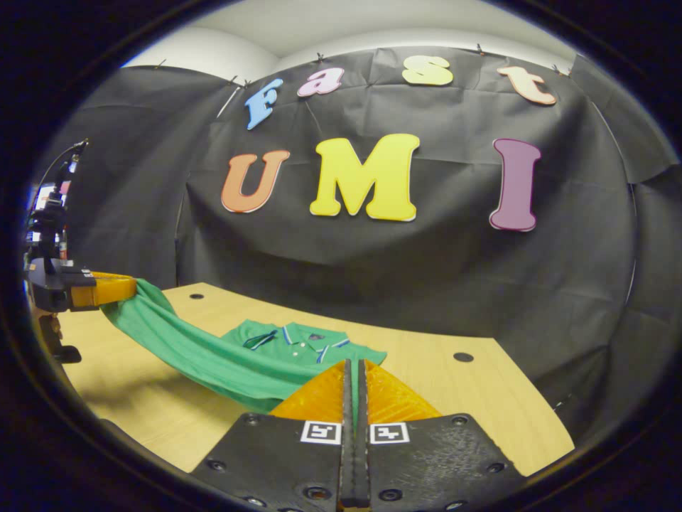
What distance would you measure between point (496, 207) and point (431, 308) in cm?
38.2

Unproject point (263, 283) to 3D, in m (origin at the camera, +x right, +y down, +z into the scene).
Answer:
(-0.291, 0.113, 0.802)

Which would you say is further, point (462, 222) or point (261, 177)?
point (261, 177)

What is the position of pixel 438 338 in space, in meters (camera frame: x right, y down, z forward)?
(0.269, 0.262, 0.549)

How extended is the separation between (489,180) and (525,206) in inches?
5.30

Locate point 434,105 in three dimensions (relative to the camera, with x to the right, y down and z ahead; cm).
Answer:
(29.8, -58.1, 54.9)

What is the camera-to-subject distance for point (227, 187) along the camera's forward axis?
836 mm

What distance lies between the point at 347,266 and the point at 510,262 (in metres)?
0.489

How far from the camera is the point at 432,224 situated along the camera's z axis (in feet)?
1.888

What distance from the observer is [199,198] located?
857 millimetres

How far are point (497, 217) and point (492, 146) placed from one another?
25.2 centimetres

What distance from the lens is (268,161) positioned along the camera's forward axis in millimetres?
789

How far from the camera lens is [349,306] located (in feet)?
2.312

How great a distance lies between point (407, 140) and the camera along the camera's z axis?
593mm

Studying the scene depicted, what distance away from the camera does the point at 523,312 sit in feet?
1.583

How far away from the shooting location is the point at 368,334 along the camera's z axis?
576 mm

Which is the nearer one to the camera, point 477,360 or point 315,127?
point 477,360

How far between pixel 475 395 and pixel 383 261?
0.471 meters

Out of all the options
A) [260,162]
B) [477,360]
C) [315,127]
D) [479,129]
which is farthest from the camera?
[260,162]

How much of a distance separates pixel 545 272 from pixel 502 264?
148 mm

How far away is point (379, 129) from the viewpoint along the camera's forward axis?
631 millimetres

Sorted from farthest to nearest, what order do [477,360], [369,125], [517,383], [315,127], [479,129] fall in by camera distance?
[315,127] → [369,125] → [479,129] → [477,360] → [517,383]

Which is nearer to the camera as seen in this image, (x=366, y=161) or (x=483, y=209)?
(x=483, y=209)
